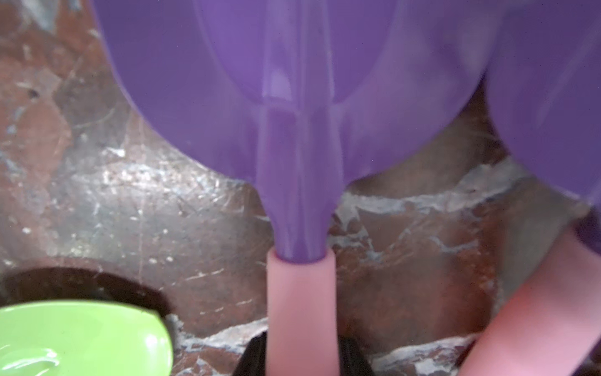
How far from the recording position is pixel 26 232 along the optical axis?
0.087m

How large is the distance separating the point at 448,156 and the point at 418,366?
4.12 inches

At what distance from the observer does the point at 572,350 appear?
0.082 m

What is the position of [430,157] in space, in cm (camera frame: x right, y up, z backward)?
(3.7, 0.8, -8.0)

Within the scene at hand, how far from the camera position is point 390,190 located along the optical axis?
85 mm

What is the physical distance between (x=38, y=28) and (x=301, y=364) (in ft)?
0.303

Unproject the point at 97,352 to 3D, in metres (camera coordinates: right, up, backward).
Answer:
(-0.081, -0.061, -0.112)

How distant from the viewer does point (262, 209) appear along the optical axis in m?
0.087

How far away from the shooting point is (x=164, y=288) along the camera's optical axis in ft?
0.334

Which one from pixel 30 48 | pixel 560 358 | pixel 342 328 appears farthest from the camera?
pixel 342 328

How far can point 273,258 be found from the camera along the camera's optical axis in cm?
6.8

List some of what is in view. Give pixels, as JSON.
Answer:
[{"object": "purple shovel", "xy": [291, 66]}]

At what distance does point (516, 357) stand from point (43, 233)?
155 mm

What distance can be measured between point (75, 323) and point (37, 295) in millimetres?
17

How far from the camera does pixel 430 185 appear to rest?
3.32 inches

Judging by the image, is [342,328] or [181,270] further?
[342,328]

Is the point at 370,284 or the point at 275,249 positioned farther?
the point at 370,284

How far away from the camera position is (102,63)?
65 millimetres
